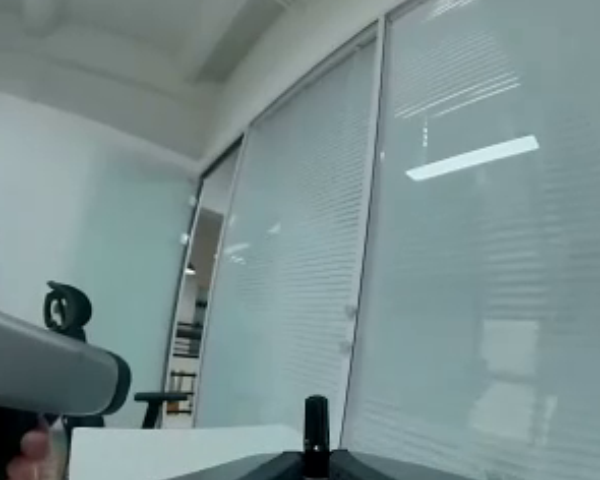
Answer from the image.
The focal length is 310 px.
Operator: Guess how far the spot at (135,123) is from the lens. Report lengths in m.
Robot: 2.37 m
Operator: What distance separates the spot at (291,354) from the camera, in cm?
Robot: 92 cm
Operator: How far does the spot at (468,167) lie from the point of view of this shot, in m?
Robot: 0.64 m
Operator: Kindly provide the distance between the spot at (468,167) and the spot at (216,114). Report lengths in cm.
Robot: 251 cm
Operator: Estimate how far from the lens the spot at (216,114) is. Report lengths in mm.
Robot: 2684 mm
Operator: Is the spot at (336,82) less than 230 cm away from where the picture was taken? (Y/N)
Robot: Y
